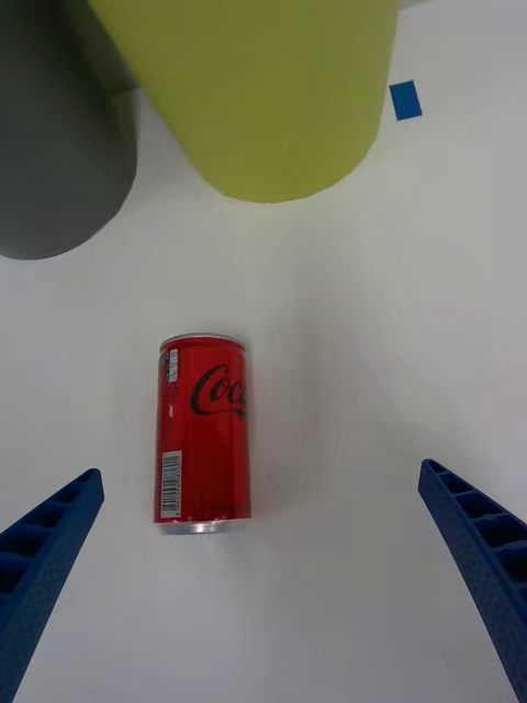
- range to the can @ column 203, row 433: 22.4 cm.
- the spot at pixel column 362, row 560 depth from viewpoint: 23.3 cm.
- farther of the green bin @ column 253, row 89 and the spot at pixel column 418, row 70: The spot at pixel column 418, row 70.
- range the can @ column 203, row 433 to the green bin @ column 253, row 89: 18.3 cm.
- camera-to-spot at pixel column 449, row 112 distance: 31.9 cm.
